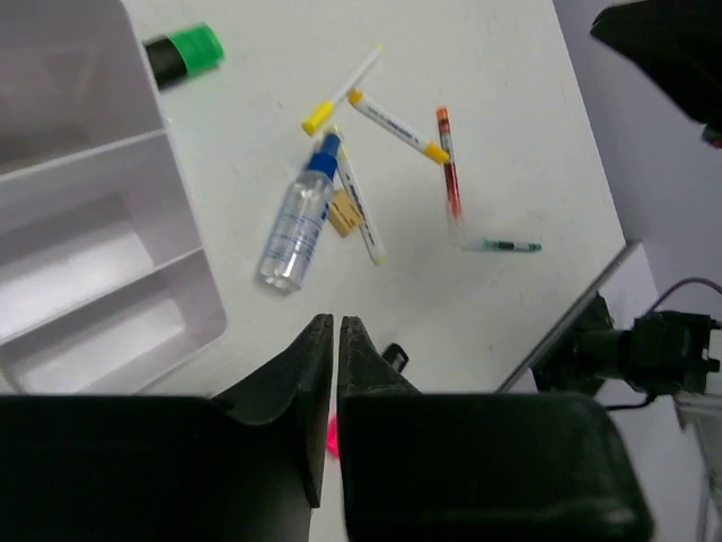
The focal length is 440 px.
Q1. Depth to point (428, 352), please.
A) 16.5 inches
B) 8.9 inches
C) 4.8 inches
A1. A) 16.5 inches

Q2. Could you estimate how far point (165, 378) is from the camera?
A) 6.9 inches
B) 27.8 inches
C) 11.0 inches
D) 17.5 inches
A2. C) 11.0 inches

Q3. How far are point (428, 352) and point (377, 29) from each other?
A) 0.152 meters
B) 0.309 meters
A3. B) 0.309 meters

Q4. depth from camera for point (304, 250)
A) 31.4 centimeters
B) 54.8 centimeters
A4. A) 31.4 centimeters

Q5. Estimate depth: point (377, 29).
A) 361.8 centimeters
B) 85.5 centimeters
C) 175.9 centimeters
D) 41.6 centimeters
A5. D) 41.6 centimeters

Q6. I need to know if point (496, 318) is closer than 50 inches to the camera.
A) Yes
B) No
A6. A) Yes

